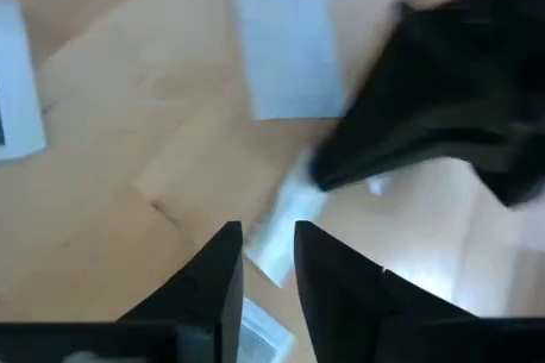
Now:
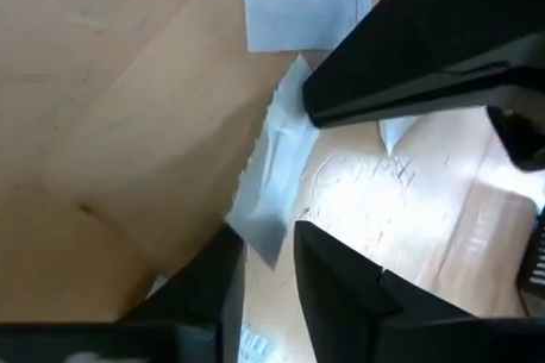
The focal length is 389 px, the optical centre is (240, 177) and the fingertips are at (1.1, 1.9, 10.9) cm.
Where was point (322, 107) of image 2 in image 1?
[328, 170]
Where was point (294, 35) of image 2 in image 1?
[295, 109]
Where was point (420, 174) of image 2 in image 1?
[418, 224]
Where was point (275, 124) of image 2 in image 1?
[287, 192]
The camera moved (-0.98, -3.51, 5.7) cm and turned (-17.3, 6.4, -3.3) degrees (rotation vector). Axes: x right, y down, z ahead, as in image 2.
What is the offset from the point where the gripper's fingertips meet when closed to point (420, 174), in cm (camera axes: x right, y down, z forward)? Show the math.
In image 1: (418, 224)
Lens distortion: small
Without the rotation = (418, 224) rotated by (17.3, -6.4, 3.3) degrees = (369, 115)
Parallax in y = 115 − 174 = -59 px
Pixels from centre = 115 − 177 = -62 px
Depth = (focal length × move down − pixels from centre × move ahead) / parallax = (389 × (-3.51) − (-62) × 5.7) / (-59) = (-1365.39 − (-353.4)) / (-59) = -1011.99 / (-59) = 17.2 cm
Right of the camera = (x − centre x) × depth / focal length = (420 − 240) × 17.2 / 389 = 8.0 cm
Down from the camera = (y − centre y) × depth / focal length = (174 − 177) × 17.2 / 389 = -0.1 cm
From the fingertips = (right, down, depth) − fingertips = (8.0, -0.1, 17.2) − (1.1, 1.9, 10.9) = (6.9, -2.0, 6.3) cm
Is that point where the fingertips would close? no
